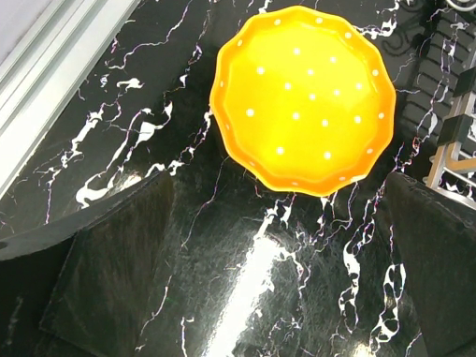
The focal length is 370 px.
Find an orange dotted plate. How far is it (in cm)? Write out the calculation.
Location: (302, 95)
Endpoints: (233, 37), (371, 166)
Apparent span = sqrt((371 - 233)^2 + (166 - 37)^2) = 189 px
Real span: about 19.0 cm
Distance from the camera = focal length * real span / apparent span = 370 * 19.0 / 189 = 37.2 cm
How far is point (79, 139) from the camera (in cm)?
33.0
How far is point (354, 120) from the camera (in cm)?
39.2
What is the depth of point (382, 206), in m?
0.397
